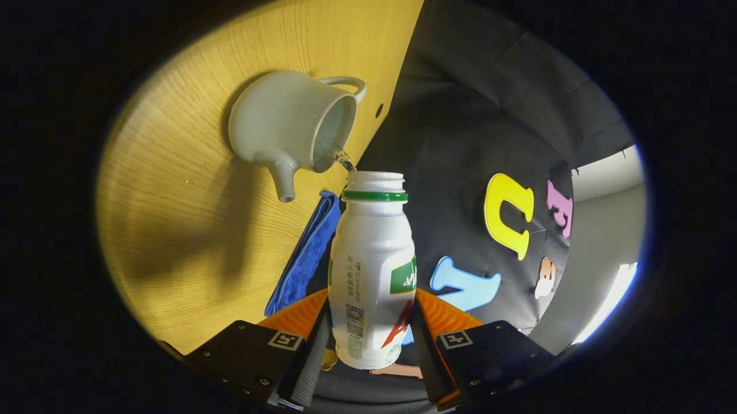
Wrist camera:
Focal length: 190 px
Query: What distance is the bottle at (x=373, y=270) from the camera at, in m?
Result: The bottle at (x=373, y=270) lies at roughly 0.088 m from the camera.
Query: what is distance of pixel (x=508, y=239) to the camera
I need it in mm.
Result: Seen from the camera, pixel (x=508, y=239) lies at a depth of 508 mm.
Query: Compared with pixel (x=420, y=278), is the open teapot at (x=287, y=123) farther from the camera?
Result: nope
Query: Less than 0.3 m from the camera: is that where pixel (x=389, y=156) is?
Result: nope
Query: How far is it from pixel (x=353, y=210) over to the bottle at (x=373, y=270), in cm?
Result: Straight-line distance, pixel (x=353, y=210) to the bottle at (x=373, y=270): 3.7 cm.
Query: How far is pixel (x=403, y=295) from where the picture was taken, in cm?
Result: Measured from the camera, pixel (x=403, y=295) is 9.6 cm away.
